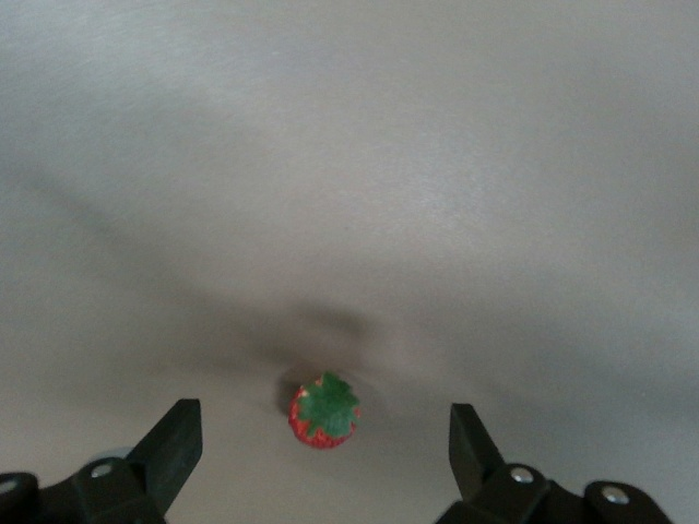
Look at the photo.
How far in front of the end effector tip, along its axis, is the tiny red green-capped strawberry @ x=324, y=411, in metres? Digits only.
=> 0.015
